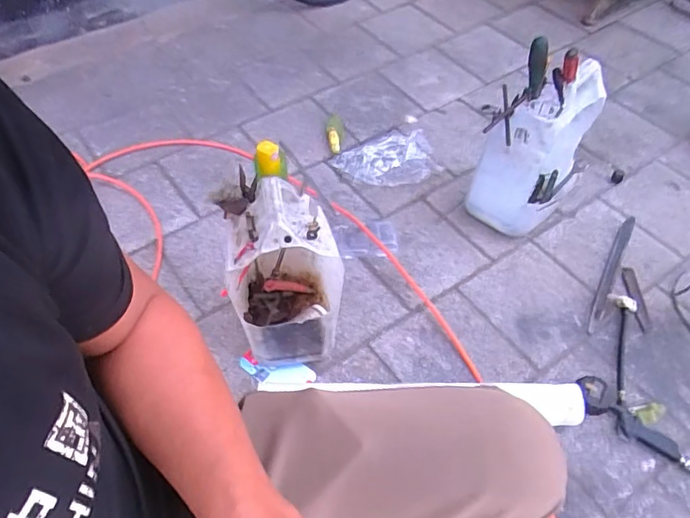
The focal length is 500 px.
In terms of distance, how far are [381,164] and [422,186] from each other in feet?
0.422

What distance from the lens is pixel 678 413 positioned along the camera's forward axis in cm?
98.5

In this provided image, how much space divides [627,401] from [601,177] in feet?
2.008

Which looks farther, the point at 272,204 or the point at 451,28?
the point at 451,28

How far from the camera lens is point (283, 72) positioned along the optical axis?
158.4 cm

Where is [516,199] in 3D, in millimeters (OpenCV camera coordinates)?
(369, -127, 1145)

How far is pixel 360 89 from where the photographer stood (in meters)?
1.530

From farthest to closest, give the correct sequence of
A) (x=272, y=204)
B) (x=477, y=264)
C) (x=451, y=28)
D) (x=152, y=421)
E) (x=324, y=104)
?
(x=451, y=28)
(x=324, y=104)
(x=477, y=264)
(x=272, y=204)
(x=152, y=421)

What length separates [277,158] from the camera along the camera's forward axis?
867 mm

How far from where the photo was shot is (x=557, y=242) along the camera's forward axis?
121.0 cm

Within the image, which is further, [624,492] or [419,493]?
[624,492]

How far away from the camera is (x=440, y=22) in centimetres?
179.0

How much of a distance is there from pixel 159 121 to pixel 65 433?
4.255 ft

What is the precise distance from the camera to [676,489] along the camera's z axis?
889 mm

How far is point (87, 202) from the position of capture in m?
0.270

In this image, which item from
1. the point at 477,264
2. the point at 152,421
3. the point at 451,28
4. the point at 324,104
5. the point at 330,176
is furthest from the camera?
the point at 451,28

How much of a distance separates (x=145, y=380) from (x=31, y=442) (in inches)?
5.25

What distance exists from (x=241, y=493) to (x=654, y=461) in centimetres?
91.0

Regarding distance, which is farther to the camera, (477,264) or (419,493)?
(477,264)

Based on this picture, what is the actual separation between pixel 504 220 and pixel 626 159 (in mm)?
431

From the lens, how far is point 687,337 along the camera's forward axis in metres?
1.073

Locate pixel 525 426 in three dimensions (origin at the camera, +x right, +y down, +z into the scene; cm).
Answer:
(14.4, 13.7, 40.8)

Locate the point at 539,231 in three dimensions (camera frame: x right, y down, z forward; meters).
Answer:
(0.454, -0.059, 1.231)
